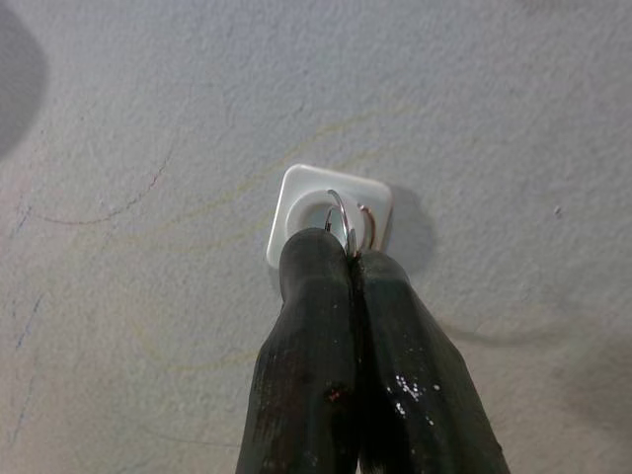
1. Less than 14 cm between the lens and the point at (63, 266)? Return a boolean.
false
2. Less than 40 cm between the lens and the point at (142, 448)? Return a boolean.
true
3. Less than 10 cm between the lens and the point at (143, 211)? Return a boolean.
false
